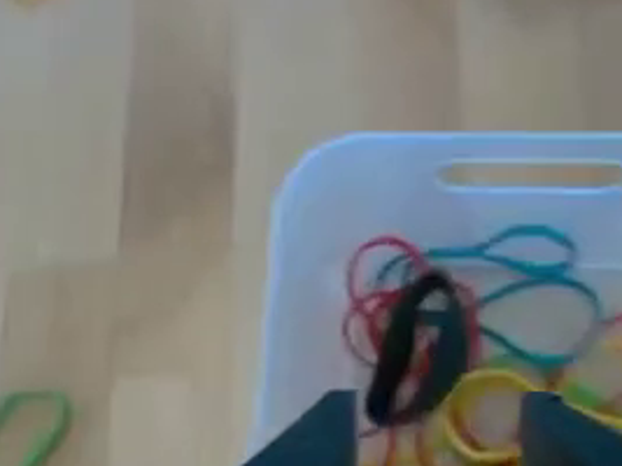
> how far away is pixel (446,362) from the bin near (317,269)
6.7 centimetres.
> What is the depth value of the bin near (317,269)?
28.4 centimetres.
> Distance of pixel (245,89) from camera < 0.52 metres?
Yes.
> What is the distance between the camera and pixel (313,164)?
21.5 centimetres.
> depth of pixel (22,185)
32.3 centimetres.
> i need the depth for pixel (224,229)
29.9 centimetres.
